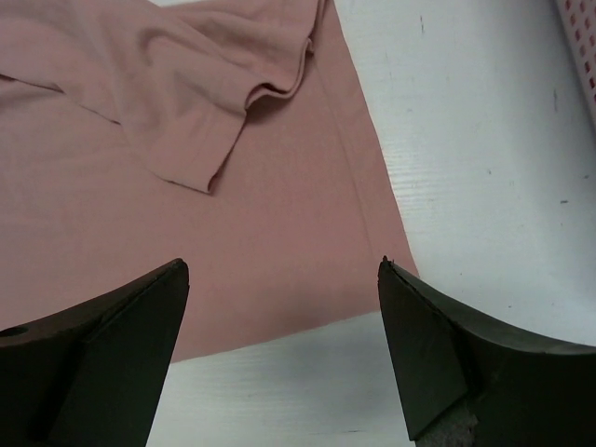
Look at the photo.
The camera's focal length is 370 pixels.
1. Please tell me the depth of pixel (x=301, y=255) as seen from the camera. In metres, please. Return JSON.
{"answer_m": 0.253}
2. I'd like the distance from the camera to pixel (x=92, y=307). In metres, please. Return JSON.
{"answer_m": 0.093}
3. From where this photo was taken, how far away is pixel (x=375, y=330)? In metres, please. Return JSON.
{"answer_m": 0.247}
